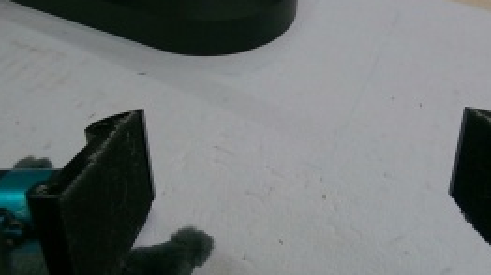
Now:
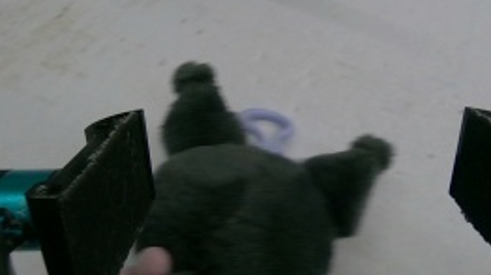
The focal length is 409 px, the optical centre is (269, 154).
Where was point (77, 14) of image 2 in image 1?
out of view
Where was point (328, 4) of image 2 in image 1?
[222, 88]
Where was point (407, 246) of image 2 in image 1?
out of view
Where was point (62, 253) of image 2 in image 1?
on the gripper
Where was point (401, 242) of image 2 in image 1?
out of view
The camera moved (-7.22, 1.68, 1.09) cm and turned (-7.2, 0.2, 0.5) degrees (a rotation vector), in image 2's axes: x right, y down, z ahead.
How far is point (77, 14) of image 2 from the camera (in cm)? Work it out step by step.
Same point in image 1: out of view, so can't triangulate
Depth by eye: about 24.7 cm
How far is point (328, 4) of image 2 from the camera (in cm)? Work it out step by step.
Same point in image 1: (222, 88)
Lens distortion: small
Without the rotation = (222, 88) rotated by (7.2, -0.2, -0.5) degrees = (218, 34)
Disparity in x = 218 - 328 = -110 px
Pixels from centre = 218 - 269 = -51 px
Depth = (focal length * move right - pixels from centre * move ahead) / disparity = (409 * (-7.22) - (-51) * 1.09) / (-110) = (-2952.98 - (-55.59)) / (-110) = -2897.39 / (-110) = 26.3 cm
